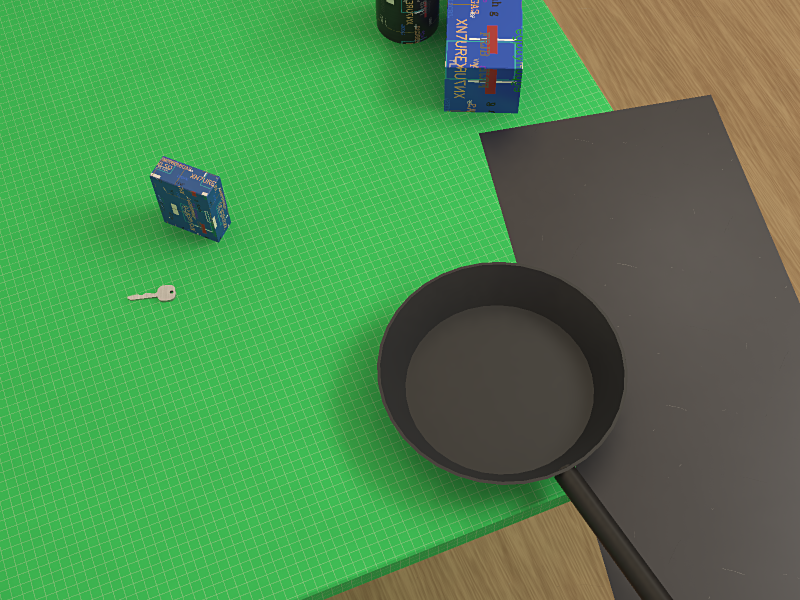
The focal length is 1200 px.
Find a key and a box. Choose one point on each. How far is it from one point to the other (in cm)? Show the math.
Key: pixel (160, 294), depth ~ 124.7 cm
Box: pixel (191, 198), depth ~ 122.6 cm
Difference across the image ~ 10.4 cm
Depth difference = 124.7 - 122.6 = 2.1 cm
Total distance = sqrt(difference across the image**2 + depth difference**2) = sqrt(10.4**2 + 2.1**2) = 10.6 cm
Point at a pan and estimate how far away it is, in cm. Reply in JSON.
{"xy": [511, 386], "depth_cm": 118.6}
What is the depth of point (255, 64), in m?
1.410
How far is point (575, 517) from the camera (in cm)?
175.0
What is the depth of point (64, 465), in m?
1.155
